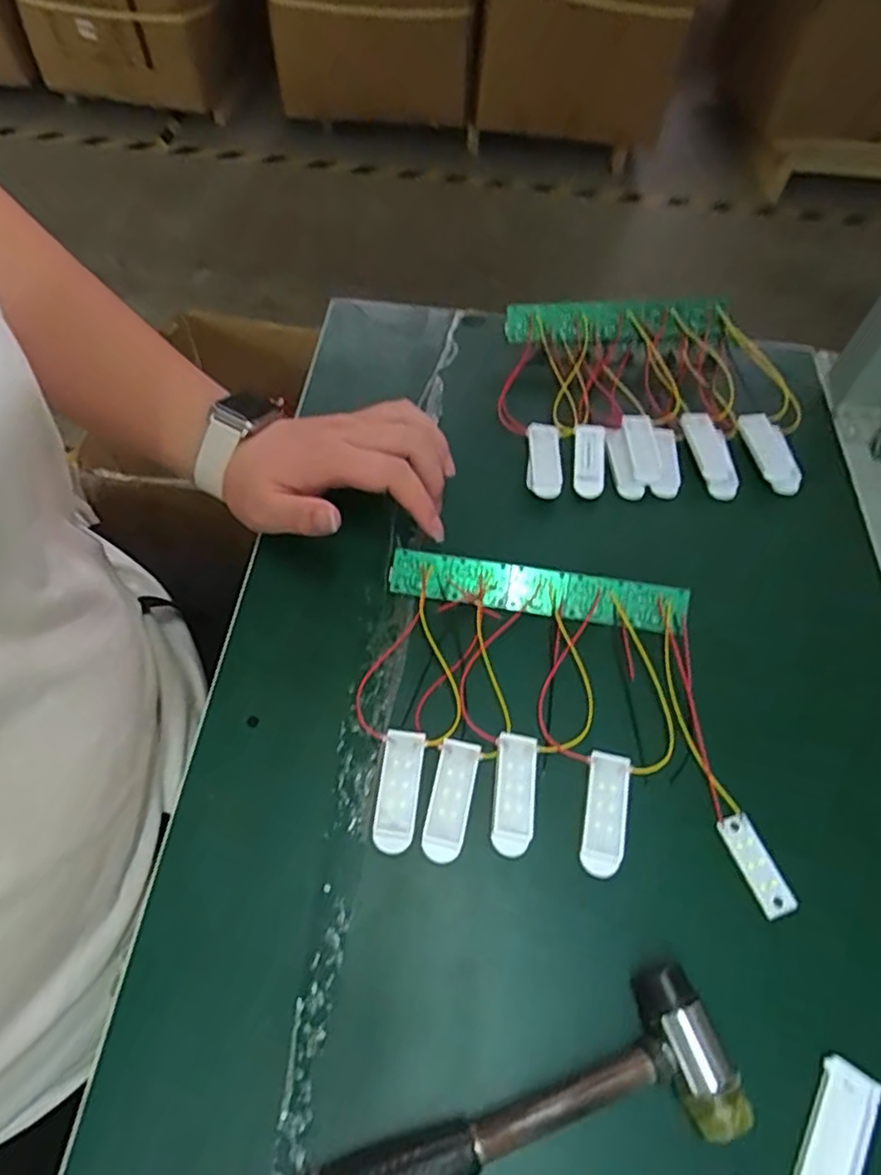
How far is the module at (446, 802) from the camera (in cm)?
33.3
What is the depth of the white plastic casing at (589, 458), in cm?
45.9
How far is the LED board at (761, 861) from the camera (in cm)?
32.4
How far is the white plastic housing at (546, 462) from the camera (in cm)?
45.7
